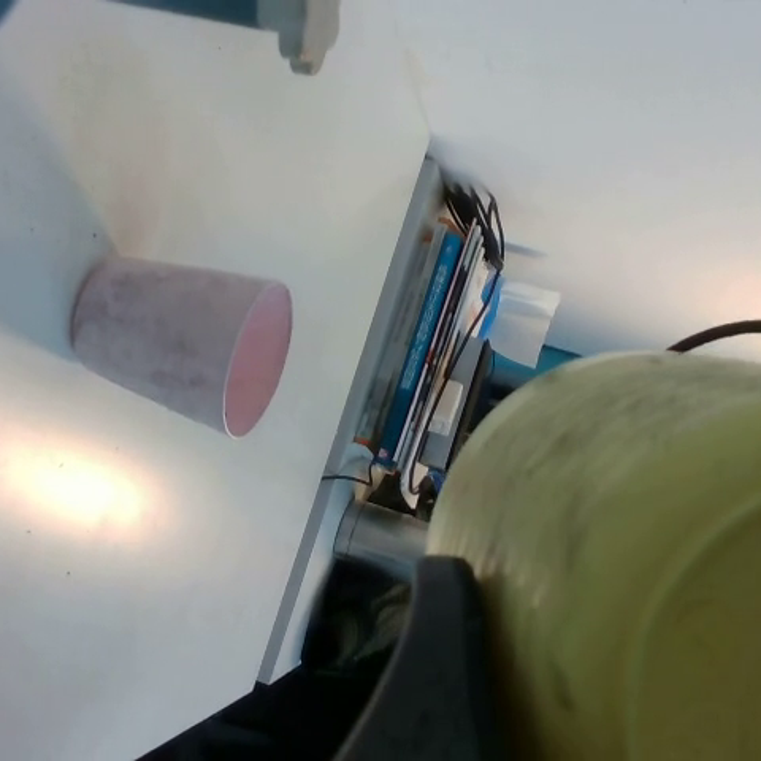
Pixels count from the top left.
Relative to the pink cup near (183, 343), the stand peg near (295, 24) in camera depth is closer.
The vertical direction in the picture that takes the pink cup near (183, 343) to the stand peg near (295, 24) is up.
